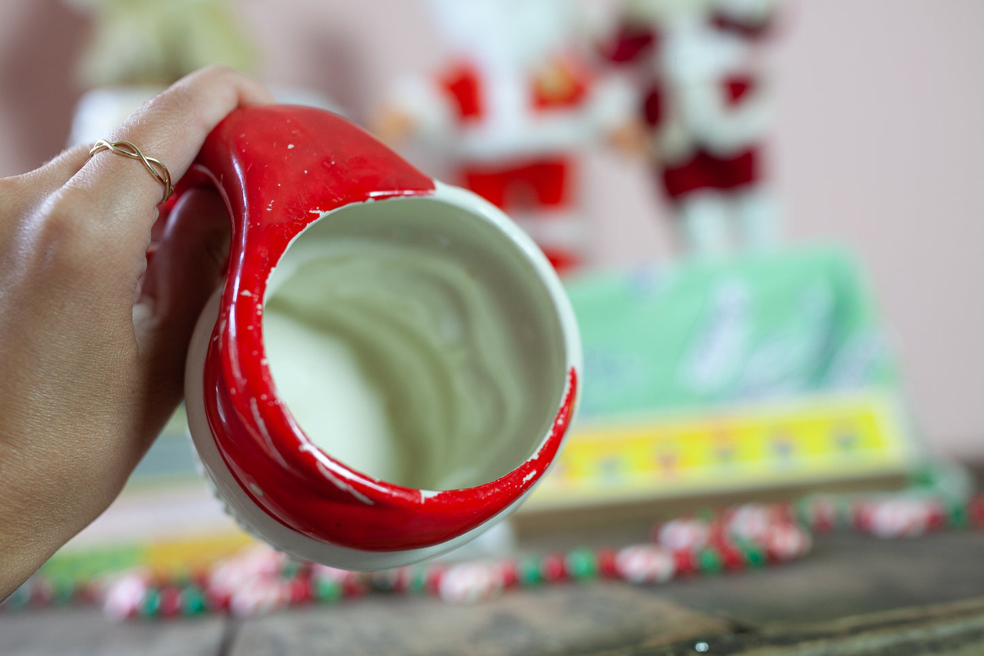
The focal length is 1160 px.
Determine the distance from the gold ring at x=137, y=154 to the spot at x=324, y=197. Round it. Say it as you would aloud. -> four centimetres
Give me the range from the camera to the gold ring at x=137, y=154. Round it. Say it as you would aloud. -> twenty-four centimetres
Give me the depth of the spot at x=324, y=197. Round it. Say it as you would aloud. -> twenty-five centimetres
Quick one: depth of the spot at x=206, y=242? Round it. Say it as you would aloud. -> twenty-seven centimetres
